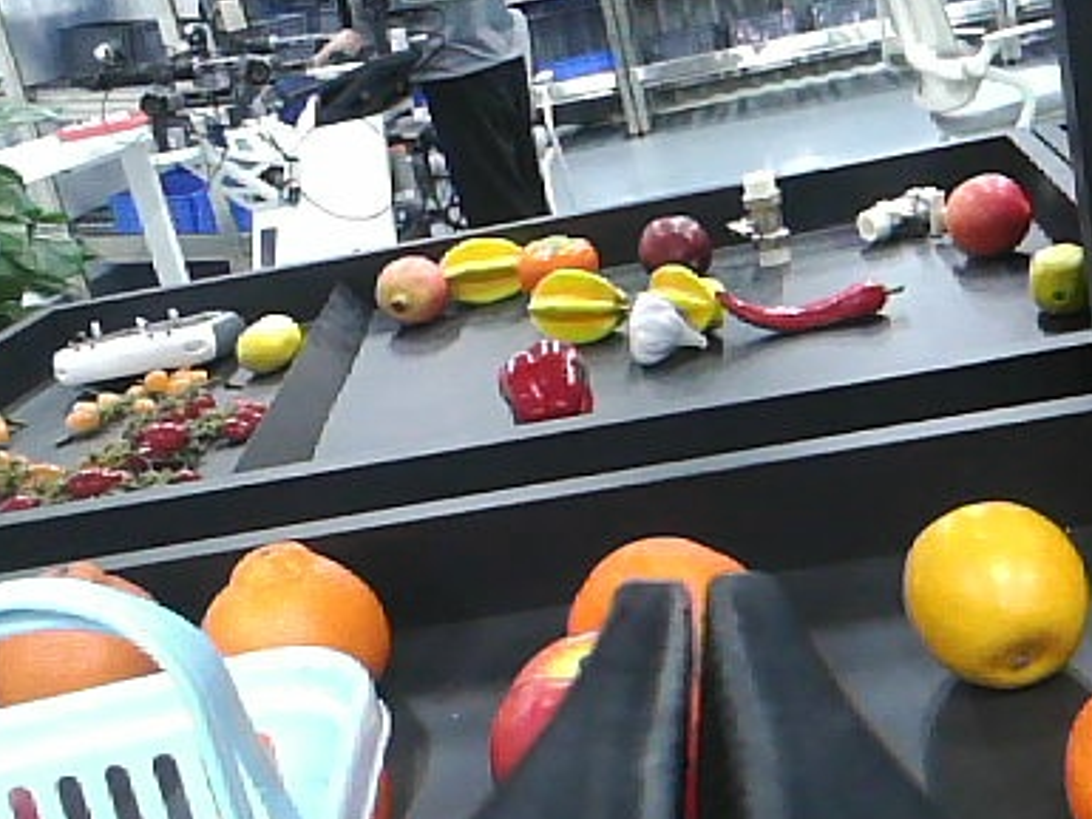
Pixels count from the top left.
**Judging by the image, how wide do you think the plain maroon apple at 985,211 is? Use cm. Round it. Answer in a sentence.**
The plain maroon apple at 985,211 has a width of 8cm.

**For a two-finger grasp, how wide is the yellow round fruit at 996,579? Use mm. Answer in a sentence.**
To fit around the yellow round fruit at 996,579, the fingers should spread 85mm.

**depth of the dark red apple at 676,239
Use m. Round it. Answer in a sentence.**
From where the picture was taken, the dark red apple at 676,239 is about 1.47m away.

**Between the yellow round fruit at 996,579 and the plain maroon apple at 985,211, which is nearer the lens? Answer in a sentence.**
In the comparison between the plain maroon apple at 985,211 and the yellow round fruit at 996,579, the closer to the camera is the yellow round fruit.

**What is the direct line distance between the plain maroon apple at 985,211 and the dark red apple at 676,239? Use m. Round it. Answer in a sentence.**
The 3D distance between the plain maroon apple at 985,211 and the dark red apple at 676,239 comes to 0.33m.

